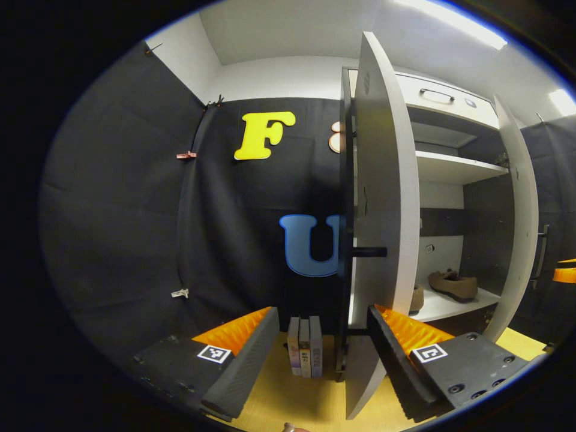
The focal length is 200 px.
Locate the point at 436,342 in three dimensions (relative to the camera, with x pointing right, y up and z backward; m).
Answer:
(0.075, -0.079, -0.057)

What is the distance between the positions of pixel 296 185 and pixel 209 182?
425 millimetres

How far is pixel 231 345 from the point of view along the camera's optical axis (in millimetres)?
83

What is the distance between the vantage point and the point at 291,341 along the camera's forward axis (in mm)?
479

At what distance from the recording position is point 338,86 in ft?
2.83

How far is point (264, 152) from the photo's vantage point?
0.90 m

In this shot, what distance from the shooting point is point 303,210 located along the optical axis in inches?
35.17

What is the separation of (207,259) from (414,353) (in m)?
0.95

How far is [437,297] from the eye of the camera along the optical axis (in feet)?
1.33

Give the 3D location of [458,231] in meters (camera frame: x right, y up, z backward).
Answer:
(0.642, -0.065, -0.517)

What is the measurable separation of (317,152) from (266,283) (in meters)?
0.77

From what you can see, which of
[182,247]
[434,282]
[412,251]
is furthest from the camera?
[182,247]

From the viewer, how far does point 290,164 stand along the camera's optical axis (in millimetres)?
902

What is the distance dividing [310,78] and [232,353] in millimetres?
1348

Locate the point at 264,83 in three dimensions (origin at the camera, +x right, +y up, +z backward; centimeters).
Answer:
(-20.1, 95.1, -93.9)

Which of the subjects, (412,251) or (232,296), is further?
(232,296)

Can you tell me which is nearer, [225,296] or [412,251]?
[412,251]

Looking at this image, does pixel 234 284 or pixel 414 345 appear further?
pixel 234 284

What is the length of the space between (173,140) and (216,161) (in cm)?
27.0

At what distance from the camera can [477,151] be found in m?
0.39

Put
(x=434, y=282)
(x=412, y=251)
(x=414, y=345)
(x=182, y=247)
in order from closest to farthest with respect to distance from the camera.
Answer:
(x=414, y=345), (x=412, y=251), (x=434, y=282), (x=182, y=247)

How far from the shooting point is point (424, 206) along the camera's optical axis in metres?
0.56

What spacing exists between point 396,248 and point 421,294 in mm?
401
